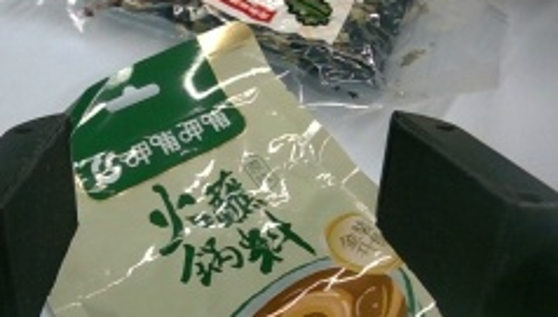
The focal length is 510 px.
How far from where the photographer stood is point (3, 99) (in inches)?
8.62

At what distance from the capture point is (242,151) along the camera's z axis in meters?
0.21

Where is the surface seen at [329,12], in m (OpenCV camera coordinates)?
(0.026, -0.079, 0.286)

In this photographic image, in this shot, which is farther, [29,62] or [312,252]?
[29,62]

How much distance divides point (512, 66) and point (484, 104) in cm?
4.5

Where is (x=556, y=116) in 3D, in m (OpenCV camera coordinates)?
(0.141, -0.021, 0.288)

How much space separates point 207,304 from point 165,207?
0.147 ft

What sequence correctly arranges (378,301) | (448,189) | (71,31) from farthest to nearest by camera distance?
(71,31), (378,301), (448,189)

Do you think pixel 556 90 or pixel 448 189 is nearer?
pixel 448 189

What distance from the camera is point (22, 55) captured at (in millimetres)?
242

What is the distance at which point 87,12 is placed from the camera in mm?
260

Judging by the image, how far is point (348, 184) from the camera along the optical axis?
20.9cm

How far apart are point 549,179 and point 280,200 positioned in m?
0.13

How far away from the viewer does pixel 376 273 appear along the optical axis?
0.17m

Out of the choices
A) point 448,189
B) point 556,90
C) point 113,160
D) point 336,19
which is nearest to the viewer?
point 448,189

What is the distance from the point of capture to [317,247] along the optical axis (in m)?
0.18

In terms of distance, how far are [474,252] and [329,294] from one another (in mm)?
84

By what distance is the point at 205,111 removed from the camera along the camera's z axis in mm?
214

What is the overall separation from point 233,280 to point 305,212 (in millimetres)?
42

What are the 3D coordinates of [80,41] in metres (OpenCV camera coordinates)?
(-0.104, -0.062, 0.257)

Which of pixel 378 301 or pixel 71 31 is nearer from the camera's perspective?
pixel 378 301

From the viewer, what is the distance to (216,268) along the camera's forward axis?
17.3 centimetres

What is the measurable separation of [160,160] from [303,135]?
6.2cm
